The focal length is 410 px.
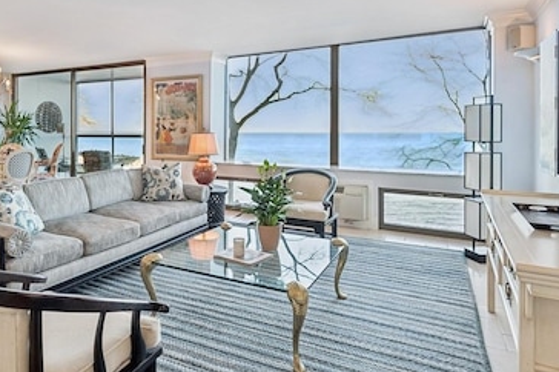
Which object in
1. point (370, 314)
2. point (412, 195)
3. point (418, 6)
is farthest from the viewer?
point (412, 195)

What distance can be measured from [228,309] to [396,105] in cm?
374

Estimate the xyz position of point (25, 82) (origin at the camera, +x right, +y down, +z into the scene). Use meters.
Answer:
(-5.13, -2.07, 7.51)

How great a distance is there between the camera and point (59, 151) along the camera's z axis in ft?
21.3

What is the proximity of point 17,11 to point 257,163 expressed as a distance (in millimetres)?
3612

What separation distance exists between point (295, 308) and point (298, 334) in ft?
0.47

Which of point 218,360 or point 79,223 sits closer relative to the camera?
point 218,360

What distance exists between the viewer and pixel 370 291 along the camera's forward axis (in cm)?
342

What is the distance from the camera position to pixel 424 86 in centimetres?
545

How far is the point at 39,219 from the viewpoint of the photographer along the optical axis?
9.97 ft

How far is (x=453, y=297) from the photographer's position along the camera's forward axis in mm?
3376

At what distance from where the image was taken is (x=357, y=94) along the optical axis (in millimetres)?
5636

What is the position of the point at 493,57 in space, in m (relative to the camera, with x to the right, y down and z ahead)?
(2.15, -1.33, 4.46)

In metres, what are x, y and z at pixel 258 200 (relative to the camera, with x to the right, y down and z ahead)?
(-0.17, 0.09, 3.02)

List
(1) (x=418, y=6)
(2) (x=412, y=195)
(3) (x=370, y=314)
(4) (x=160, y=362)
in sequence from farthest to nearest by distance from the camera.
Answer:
(2) (x=412, y=195) > (1) (x=418, y=6) > (3) (x=370, y=314) > (4) (x=160, y=362)

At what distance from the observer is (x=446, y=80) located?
535 cm

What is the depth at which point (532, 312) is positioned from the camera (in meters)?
1.64

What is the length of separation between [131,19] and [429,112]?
3.80 meters

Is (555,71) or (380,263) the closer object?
(555,71)

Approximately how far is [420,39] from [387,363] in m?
4.19

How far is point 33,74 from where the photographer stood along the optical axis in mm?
7428

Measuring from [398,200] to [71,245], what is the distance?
12.7 ft
